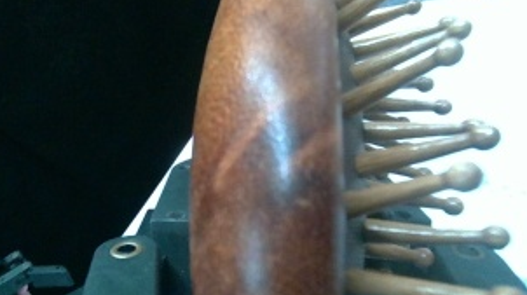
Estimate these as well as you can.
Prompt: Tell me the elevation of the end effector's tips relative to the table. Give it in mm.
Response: To bring its tips level with the table, the hand must descend 204 mm.

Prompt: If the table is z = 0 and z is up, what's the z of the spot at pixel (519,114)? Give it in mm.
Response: The spot at pixel (519,114) is 0 mm above the table.

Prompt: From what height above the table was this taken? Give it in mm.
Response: The lens's height over the table is 274 mm.

